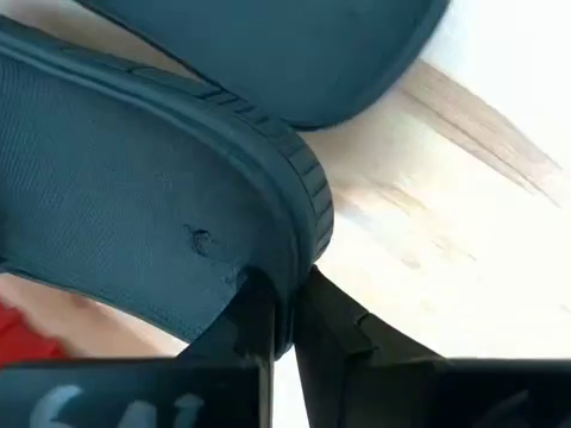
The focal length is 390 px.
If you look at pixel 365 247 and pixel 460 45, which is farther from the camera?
pixel 365 247

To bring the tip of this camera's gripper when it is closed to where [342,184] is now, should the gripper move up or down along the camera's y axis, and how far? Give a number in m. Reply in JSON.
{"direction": "up", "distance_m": 0.032}

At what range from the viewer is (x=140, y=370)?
0.110 feet

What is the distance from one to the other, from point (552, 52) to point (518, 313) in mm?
96

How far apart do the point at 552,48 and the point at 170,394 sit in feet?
0.490

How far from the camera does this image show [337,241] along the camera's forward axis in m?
0.169

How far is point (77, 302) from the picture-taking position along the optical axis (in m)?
0.223

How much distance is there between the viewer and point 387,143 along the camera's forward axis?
150 millimetres

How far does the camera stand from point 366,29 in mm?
113

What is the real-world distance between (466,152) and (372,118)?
0.035 meters

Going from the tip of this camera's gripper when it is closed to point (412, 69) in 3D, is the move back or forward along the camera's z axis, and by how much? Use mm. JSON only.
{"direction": "forward", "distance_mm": 29}

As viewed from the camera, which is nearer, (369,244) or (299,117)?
(299,117)

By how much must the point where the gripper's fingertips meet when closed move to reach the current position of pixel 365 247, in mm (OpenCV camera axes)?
(33, -6, 56)

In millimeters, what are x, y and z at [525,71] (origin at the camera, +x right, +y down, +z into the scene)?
(77, -46, 132)

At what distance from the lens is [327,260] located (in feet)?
0.566

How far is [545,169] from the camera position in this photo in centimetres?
14.0

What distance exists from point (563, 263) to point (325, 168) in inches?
3.70

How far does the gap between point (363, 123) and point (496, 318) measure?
0.316 feet

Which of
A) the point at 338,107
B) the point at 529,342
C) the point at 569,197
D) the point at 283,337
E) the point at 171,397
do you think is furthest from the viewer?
the point at 529,342

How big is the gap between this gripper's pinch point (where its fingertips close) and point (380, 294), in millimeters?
76

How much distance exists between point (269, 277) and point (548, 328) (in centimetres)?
12.9

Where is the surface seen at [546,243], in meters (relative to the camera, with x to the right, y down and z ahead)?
(0.095, 0.011, 0.149)

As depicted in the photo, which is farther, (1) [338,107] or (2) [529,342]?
(2) [529,342]

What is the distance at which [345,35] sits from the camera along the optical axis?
0.377ft

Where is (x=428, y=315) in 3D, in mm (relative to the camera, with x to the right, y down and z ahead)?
(61, 44, 170)

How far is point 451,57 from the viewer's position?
135 millimetres

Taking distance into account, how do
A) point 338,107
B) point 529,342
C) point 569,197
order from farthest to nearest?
point 529,342, point 569,197, point 338,107
